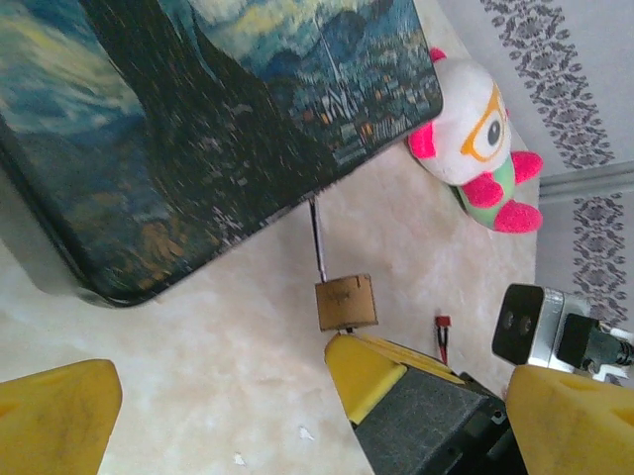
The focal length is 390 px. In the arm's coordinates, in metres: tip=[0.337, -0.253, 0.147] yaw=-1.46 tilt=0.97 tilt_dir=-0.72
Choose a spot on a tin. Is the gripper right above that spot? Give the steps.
Tin: at (198, 119)
Where the gripper would land: (110, 337)
Gap right in the image ~ -0.007 m (measured in the arm's xy plane; from this camera angle, the point appears right of the landing spot)
Gap up in the image ~ 0.079 m
Image right, in the arm's axes = (cos(yaw), sin(yaw)) = (cos(-1.46), sin(-1.46)) = (0.111, -0.994)
Image up, in the arm's axes = (-sin(yaw), cos(yaw)) = (0.994, 0.111)
Move = gap right * image right + gap up * image up = -0.007 * (0.111, -0.994) + 0.079 * (0.994, 0.111) = (0.078, 0.016) m
New position = tip + move = (0.337, -0.253) + (0.078, 0.016) = (0.415, -0.237) m
Distance to move = sqrt(0.078**2 + 0.016**2) = 0.080 m
Lined up (within 0.02 m)? 0.080 >= 0.02, so no
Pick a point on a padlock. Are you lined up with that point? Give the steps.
Padlock: at (346, 302)
Where the gripper would land: (110, 337)
Gap right in the image ~ 0.089 m
Gap up in the image ~ 0.017 m
Image right, in the arm's axes = (cos(yaw), sin(yaw)) = (cos(-1.46), sin(-1.46)) = (0.111, -0.994)
Image up, in the arm's axes = (-sin(yaw), cos(yaw)) = (0.994, 0.111)
Move = gap right * image right + gap up * image up = 0.089 * (0.111, -0.994) + 0.017 * (0.994, 0.111) = (0.027, -0.087) m
New position = tip + move = (0.337, -0.253) + (0.027, -0.087) = (0.364, -0.340) m
Distance to move = sqrt(0.027**2 + (-0.087)**2) = 0.091 m
Lined up (within 0.02 m)? 0.091 >= 0.02, so no
